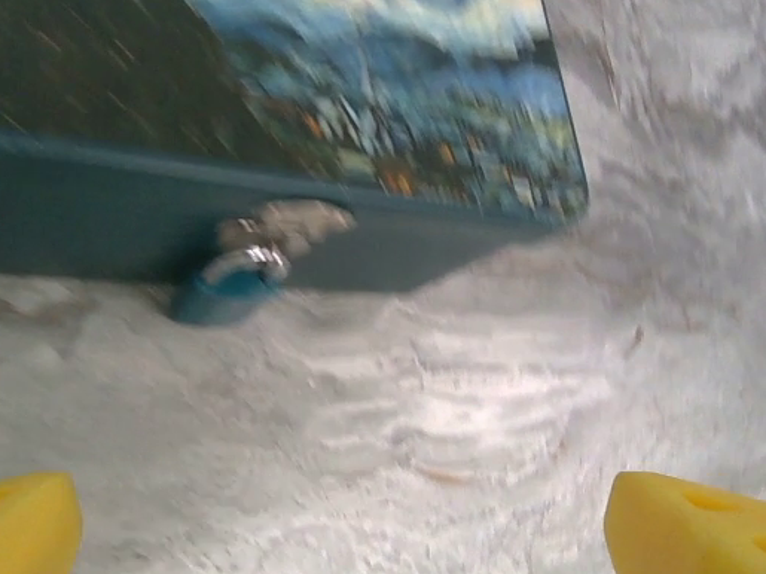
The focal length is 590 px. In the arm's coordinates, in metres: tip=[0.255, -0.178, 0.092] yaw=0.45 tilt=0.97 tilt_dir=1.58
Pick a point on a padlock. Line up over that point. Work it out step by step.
Padlock: pixel (222, 290)
Going straight down, the gripper lands at: (180, 509)
Error right in the image ≈ -0.004 m
Error up in the image ≈ 0.052 m
Image right, in the arm's axes = (cos(yaw), sin(yaw)) = (cos(0.45), sin(0.45)) = (0.900, 0.435)
Image up, in the arm's axes = (-sin(yaw), cos(yaw)) = (-0.435, 0.900)
Move = error right * image right + error up * image up = -0.004 * (0.900, 0.435) + 0.052 * (-0.435, 0.900) = (-0.026, 0.045) m
Goal = tip + move = (0.255, -0.178) + (-0.026, 0.045) = (0.229, -0.133) m
Length of the move = sqrt((-0.026)^2 + 0.045^2) = 0.052 m
Lined up to begin with (within 0.02 m)? 0.052 >= 0.02, so no
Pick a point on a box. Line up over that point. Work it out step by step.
Box: pixel (29, 211)
Going straight down, the gripper lands at: (180, 509)
Error right in the image ≈ -0.052 m
Error up in the image ≈ 0.054 m
Image right, in the arm's axes = (cos(yaw), sin(yaw)) = (cos(0.45), sin(0.45)) = (0.900, 0.435)
Image up, in the arm's axes = (-sin(yaw), cos(yaw)) = (-0.435, 0.900)
Move = error right * image right + error up * image up = -0.052 * (0.900, 0.435) + 0.054 * (-0.435, 0.900) = (-0.070, 0.026) m
Goal = tip + move = (0.255, -0.178) + (-0.070, 0.026) = (0.185, -0.152) m
Length of the move = sqrt((-0.070)^2 + 0.026^2) = 0.075 m
Lined up to begin with (within 0.02 m)? 0.075 >= 0.02, so no
